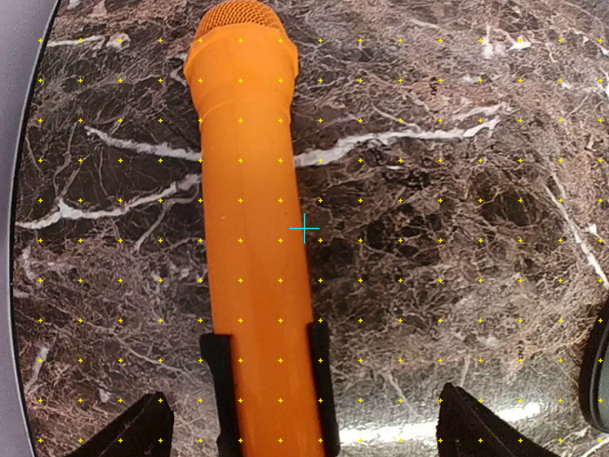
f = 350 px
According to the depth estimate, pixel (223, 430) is ten centimetres from the camera.
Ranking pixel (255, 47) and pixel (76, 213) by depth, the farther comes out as pixel (76, 213).
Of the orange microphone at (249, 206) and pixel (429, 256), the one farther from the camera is pixel (429, 256).
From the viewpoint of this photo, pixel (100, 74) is seventeen centimetres away.
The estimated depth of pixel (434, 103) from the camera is seventeen centimetres.
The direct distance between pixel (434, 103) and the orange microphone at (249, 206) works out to twelve centimetres.
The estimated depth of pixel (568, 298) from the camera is sixteen centimetres.
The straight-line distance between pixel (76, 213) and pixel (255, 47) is thirteen centimetres.
